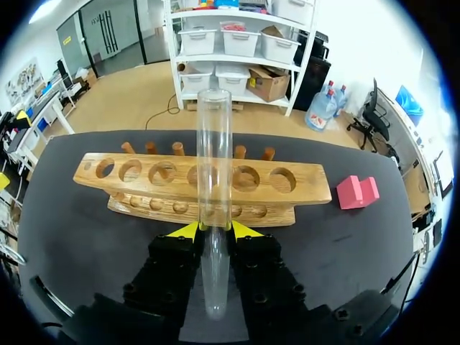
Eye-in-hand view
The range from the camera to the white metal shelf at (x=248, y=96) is 52.2 inches.
